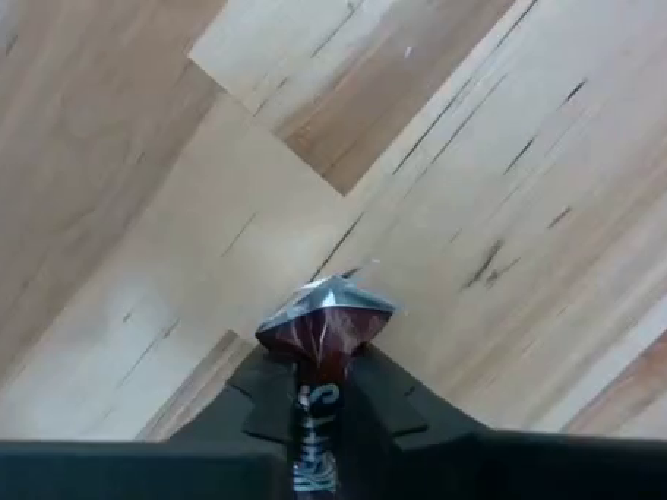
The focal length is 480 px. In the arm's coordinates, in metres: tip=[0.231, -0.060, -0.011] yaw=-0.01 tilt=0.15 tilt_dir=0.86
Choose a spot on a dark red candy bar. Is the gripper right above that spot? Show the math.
Dark red candy bar: pixel (323, 329)
Going straight down, the gripper lands at: (306, 341)
Offset right in the picture ≈ 0.000 m
Offset up in the picture ≈ 0.009 m
Picture right, in the arm's axes = (cos(yaw), sin(yaw)) = (cos(-0.01), sin(-0.01)) = (1.000, -0.010)
Picture up, in the arm's axes = (-sin(yaw), cos(yaw)) = (0.010, 1.000)
Move = offset right × picture right + offset up × picture up = 0.000 × (1.000, -0.010) + 0.009 × (0.010, 1.000) = (0.000, 0.009) m
Goal = tip + move = (0.231, -0.060) + (0.000, 0.009) = (0.231, -0.051) m
Distance to move = √(0.000² + 0.009²) = 0.009 m
Lined up (within 0.02 m)? 0.009 < 0.02, so yes
